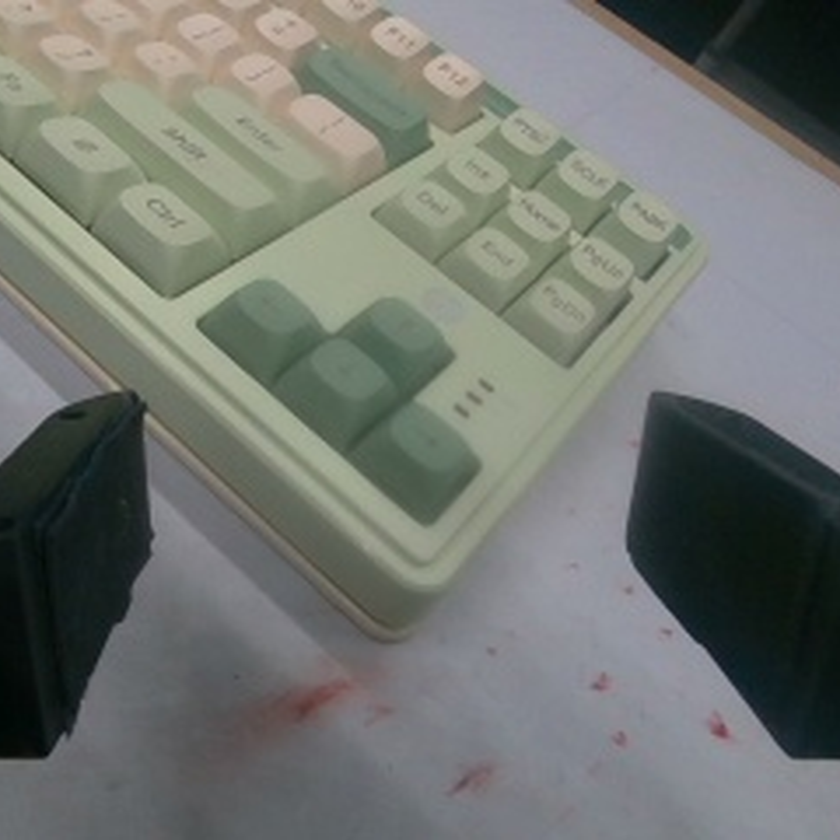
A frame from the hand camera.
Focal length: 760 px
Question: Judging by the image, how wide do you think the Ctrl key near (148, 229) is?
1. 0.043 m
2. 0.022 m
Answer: 2

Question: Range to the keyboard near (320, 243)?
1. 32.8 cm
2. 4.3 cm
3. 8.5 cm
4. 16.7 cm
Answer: 4

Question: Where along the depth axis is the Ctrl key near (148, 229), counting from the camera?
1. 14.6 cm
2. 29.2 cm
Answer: 1

